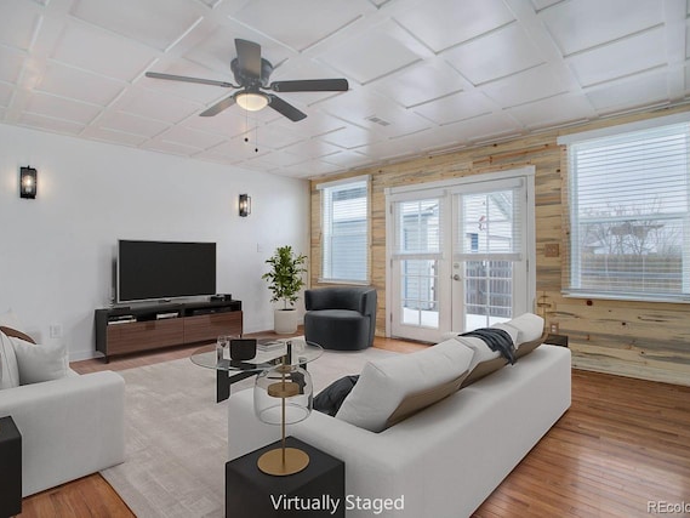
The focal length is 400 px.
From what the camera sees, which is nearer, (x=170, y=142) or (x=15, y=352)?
(x=15, y=352)

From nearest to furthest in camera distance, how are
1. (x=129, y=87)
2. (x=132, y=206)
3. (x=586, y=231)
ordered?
(x=129, y=87) → (x=586, y=231) → (x=132, y=206)

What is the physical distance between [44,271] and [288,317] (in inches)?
124

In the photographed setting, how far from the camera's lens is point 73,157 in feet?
14.9

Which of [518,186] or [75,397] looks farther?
[518,186]

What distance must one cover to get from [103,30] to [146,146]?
2.62m

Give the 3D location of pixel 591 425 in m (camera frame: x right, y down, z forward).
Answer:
(1.72, 1.16, 2.84)

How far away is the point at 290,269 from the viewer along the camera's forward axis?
6.26 metres

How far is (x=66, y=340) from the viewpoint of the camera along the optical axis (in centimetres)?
454

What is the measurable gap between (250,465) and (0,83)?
146 inches

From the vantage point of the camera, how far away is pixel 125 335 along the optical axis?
180 inches

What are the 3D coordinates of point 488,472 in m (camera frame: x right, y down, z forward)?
(0.66, 0.99, 1.88)

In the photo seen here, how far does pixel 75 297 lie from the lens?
15.1 feet

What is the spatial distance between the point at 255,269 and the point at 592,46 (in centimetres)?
503

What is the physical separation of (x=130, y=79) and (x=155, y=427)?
2.63m

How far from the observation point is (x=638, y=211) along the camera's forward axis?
3.94 metres

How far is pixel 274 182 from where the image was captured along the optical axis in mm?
6622

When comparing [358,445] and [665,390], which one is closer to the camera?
[358,445]

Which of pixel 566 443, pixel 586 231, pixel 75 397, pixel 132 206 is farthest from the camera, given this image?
pixel 132 206

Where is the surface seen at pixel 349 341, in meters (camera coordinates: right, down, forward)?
(0.06, 1.01, 4.94)

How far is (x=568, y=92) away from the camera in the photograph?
348cm

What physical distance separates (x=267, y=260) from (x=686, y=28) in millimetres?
5374

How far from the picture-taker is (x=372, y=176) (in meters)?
6.15
